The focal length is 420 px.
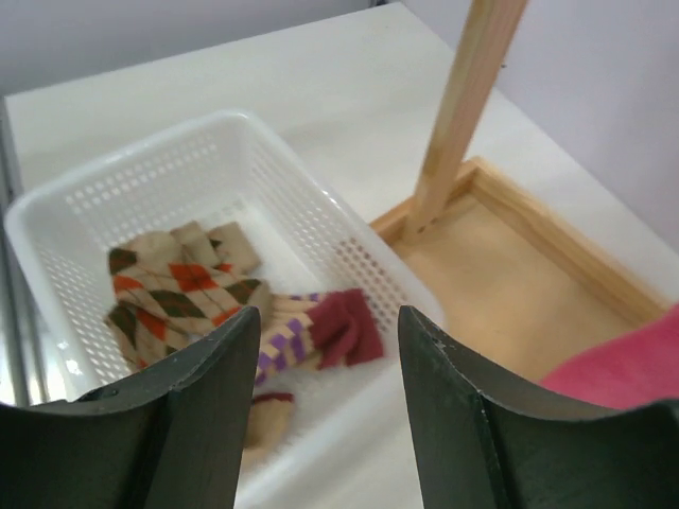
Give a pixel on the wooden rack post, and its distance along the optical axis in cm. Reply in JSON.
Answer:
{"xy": [462, 106], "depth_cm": 33.1}

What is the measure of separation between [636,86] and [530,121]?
0.158m

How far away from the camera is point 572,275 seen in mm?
483

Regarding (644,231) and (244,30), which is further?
(244,30)

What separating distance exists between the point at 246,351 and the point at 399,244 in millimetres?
387

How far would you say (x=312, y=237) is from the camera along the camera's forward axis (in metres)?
0.448

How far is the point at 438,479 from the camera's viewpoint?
0.095 m

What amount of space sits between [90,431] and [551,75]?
688mm

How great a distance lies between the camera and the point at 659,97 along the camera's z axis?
472 millimetres

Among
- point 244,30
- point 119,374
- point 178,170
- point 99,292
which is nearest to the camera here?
point 119,374

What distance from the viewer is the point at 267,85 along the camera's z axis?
2.140ft

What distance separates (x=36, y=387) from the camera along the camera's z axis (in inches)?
15.37

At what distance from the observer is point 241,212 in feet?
1.680

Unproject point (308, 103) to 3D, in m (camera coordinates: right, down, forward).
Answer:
(-0.048, -0.237, 0.634)

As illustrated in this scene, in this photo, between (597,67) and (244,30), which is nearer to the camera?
(597,67)

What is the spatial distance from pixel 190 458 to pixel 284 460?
0.232 m

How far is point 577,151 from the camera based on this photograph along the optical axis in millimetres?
592

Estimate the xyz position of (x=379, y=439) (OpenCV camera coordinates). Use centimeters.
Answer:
(3.7, 17.0, 38.8)
